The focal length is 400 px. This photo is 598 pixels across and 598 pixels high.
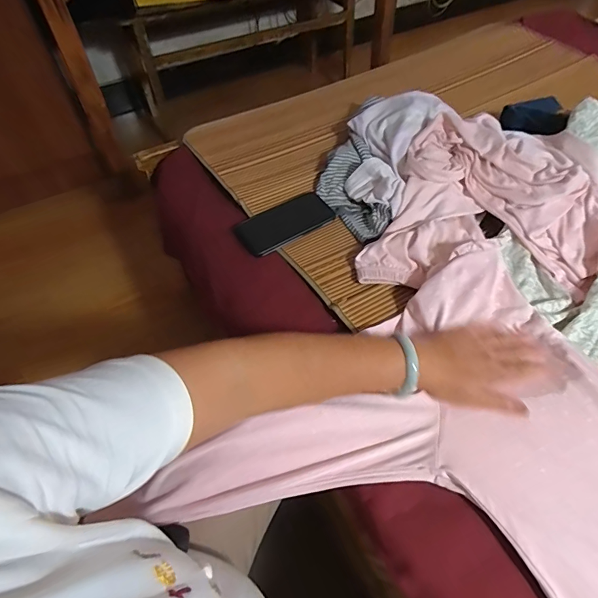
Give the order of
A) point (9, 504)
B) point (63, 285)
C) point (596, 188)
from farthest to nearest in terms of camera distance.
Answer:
point (63, 285)
point (596, 188)
point (9, 504)

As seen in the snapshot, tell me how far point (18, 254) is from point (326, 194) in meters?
1.208

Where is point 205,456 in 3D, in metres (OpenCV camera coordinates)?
(-0.104, 0.175, 0.444)

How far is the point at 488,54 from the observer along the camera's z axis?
3.248 feet

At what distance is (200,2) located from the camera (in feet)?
4.243

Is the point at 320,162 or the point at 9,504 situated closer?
the point at 9,504

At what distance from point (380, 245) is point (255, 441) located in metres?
0.333

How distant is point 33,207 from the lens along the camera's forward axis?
1424mm

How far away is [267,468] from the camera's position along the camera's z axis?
17.40 inches

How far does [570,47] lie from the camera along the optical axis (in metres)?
0.967

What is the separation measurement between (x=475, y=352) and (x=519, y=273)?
18.3 centimetres

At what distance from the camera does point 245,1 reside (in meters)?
1.410

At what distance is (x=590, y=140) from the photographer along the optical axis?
624 mm

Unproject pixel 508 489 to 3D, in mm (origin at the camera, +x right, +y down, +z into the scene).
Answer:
(216, 197, 411)

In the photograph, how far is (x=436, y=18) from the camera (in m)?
2.057

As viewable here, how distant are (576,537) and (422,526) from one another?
0.461 ft

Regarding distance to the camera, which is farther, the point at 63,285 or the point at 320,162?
the point at 63,285

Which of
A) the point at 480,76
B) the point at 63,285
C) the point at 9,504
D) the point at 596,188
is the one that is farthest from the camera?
the point at 63,285

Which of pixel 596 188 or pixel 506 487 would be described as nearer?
pixel 506 487

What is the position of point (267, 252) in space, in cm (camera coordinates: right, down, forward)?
(-5.0, -7.5, 63.7)

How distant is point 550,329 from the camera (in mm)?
508

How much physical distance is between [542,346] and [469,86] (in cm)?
72.3

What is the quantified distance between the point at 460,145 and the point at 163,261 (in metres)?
0.759
